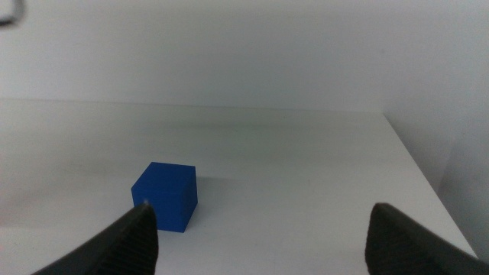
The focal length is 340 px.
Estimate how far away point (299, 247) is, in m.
0.34
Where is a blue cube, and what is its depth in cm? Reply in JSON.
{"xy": [165, 186], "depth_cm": 34.5}
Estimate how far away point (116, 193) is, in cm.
41.2
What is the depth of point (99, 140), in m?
0.53
